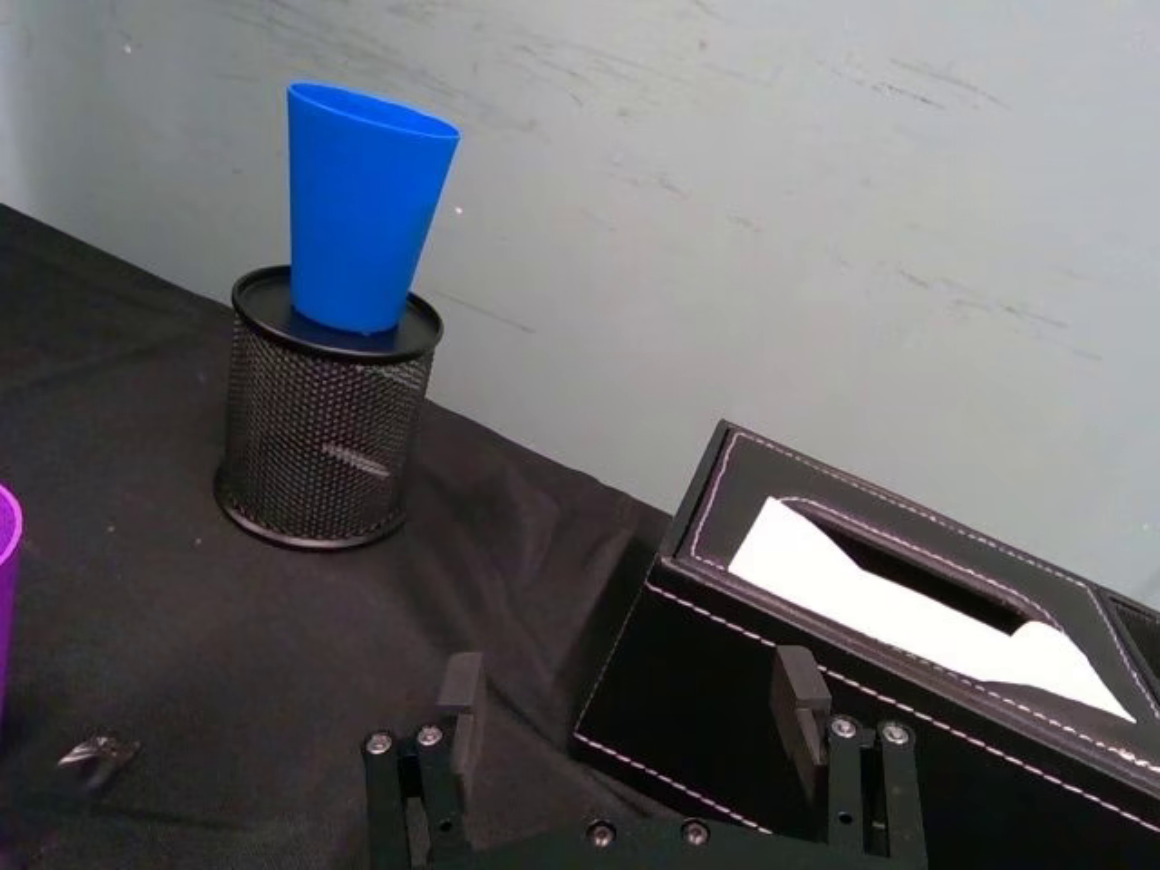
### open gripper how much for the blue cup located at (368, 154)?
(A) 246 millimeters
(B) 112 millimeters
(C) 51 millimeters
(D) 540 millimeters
(C)

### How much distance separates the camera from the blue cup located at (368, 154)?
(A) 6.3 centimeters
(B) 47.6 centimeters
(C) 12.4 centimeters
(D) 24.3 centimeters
(D)

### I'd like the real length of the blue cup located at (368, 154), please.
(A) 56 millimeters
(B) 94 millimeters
(B)

